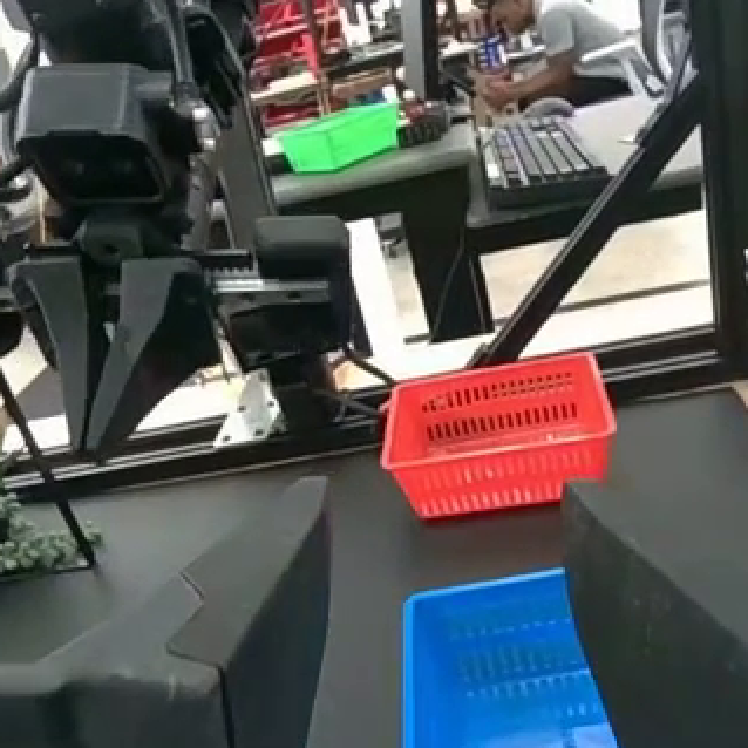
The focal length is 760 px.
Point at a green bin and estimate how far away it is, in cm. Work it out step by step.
Location: (355, 134)
Edges: (289, 158), (397, 119)
Apparent size = sqrt((397 - 289)^2 + (158 - 119)^2) = 115 px
Physical size: about 16.3 cm
Distance from the camera = focal length * physical size / apparent size = 760 * 16.3 / 115 = 107.7 cm
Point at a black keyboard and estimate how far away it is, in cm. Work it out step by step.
Location: (542, 170)
Edges: (484, 167), (594, 155)
Apparent size = sqrt((594 - 484)^2 + (167 - 155)^2) = 111 px
Physical size: about 14.6 cm
Distance from the camera = focal length * physical size / apparent size = 760 * 14.6 / 111 = 100.0 cm
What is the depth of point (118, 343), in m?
0.283
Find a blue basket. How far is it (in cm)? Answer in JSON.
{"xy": [505, 721], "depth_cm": 37.4}
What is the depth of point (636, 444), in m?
0.563
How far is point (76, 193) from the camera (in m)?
0.290
